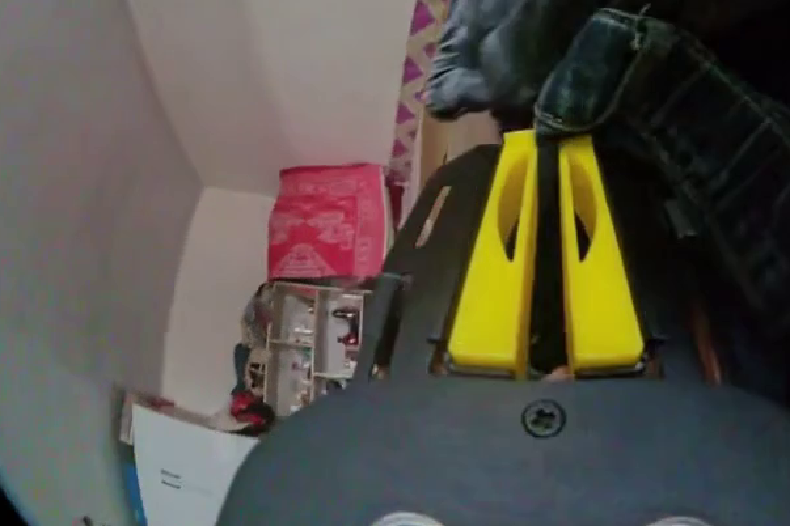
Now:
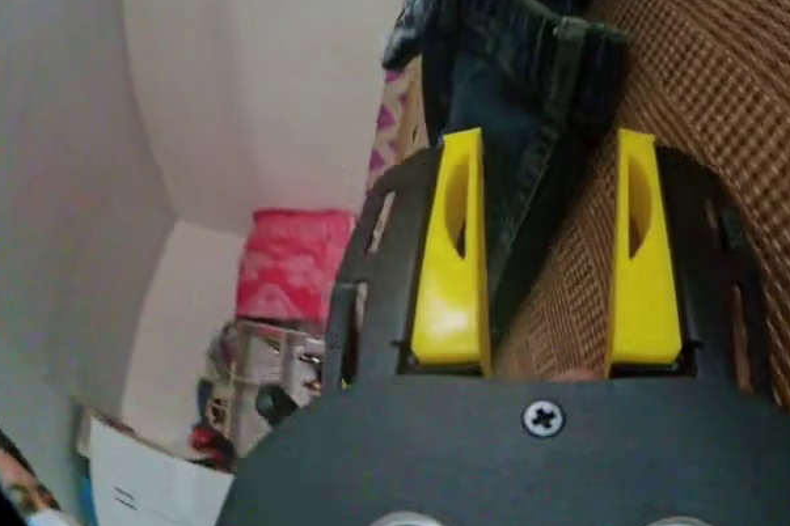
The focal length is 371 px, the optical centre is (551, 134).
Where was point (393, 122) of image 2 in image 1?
[423, 67]
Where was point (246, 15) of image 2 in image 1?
out of view
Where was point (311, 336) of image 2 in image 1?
[344, 292]
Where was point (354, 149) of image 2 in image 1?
[382, 101]
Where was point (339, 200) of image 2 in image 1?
[369, 154]
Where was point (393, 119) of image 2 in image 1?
[423, 65]
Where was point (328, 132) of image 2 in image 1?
[353, 83]
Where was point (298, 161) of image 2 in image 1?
[323, 116]
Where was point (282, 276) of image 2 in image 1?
[312, 234]
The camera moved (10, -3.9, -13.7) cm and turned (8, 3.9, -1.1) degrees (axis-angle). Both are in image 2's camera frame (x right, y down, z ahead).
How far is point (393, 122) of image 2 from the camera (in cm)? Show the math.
Same point in image 1: (423, 67)
Lens distortion: too large to triangulate
Depth ≈ 227.7 cm
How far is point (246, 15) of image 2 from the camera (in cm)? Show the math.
Same point in image 1: out of view, so can't triangulate
Depth ≈ 159.9 cm
